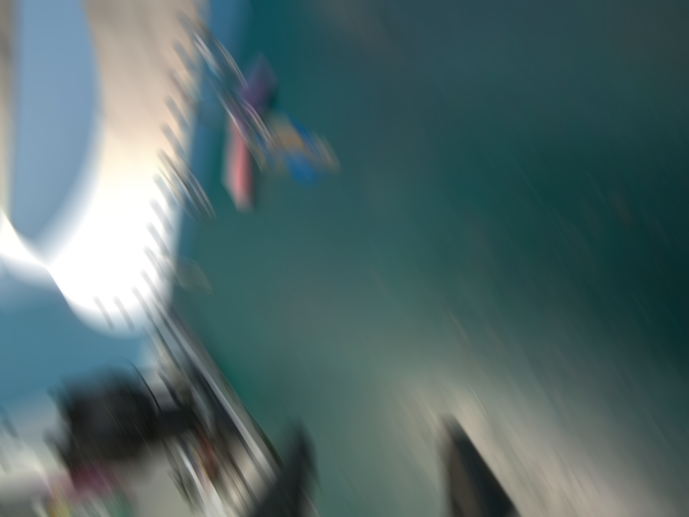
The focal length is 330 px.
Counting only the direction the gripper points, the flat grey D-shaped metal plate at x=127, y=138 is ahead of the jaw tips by 8 cm.
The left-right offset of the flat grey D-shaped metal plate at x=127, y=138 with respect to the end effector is 10 cm left.
